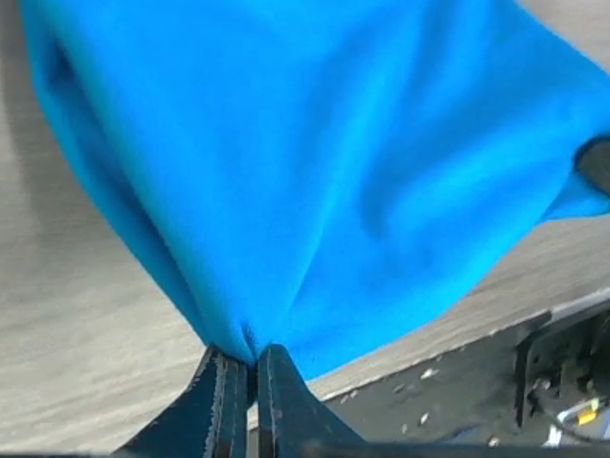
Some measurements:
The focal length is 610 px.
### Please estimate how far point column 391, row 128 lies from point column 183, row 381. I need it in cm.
13.1 cm.

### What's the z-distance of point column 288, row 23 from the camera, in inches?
9.3 in.

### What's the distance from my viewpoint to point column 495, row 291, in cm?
38.1 cm.

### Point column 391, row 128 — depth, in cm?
23.6 cm.

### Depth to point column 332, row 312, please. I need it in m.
0.175 m.

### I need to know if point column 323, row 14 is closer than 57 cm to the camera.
Yes.

